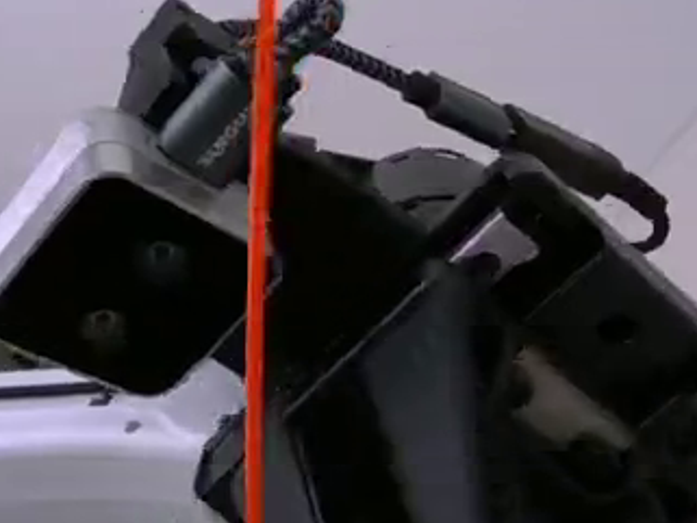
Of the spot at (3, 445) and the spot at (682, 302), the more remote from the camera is the spot at (3, 445).
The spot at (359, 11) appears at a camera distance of 0.792 m.
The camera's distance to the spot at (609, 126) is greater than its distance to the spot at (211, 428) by 0.563 m.
